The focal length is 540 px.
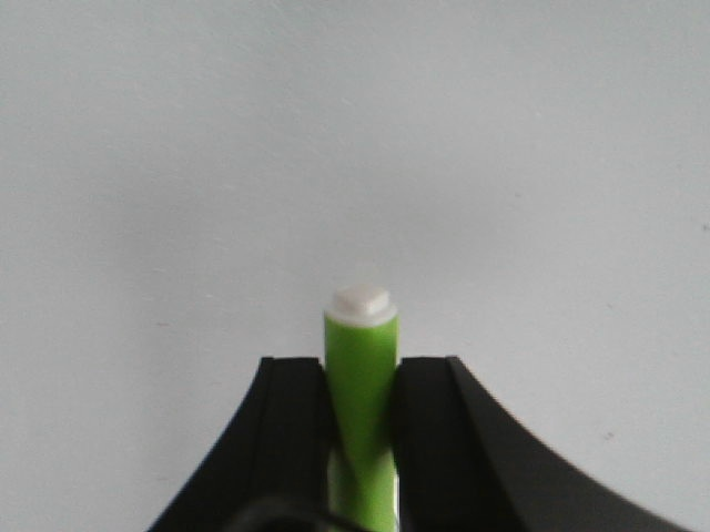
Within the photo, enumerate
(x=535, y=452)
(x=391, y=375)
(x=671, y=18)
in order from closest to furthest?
(x=535, y=452), (x=391, y=375), (x=671, y=18)

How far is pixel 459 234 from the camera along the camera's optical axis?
194 mm

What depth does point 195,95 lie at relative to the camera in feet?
0.634

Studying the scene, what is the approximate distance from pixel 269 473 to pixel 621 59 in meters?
0.184

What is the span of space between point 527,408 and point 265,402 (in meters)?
0.130

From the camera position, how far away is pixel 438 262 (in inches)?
7.67

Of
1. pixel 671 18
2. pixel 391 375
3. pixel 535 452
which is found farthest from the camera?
pixel 671 18

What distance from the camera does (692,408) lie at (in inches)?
7.68

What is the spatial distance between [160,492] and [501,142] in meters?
0.177

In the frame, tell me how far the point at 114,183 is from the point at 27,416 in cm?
9.1

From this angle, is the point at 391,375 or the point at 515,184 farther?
the point at 515,184

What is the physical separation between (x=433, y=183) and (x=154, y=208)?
0.330ft

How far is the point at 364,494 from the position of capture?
110 mm

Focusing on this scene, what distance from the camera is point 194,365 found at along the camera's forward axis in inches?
7.83

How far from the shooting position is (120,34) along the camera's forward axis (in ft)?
0.633

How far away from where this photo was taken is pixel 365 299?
179 millimetres

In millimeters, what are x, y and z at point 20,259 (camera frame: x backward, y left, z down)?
(-199, 123, 2)

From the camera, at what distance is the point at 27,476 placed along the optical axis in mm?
201

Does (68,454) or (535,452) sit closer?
(535,452)

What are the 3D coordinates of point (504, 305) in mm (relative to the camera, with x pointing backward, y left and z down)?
(-195, -52, 18)

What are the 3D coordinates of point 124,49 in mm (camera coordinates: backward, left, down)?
(-193, 83, -72)

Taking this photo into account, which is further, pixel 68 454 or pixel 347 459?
pixel 68 454

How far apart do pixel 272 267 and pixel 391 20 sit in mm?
96
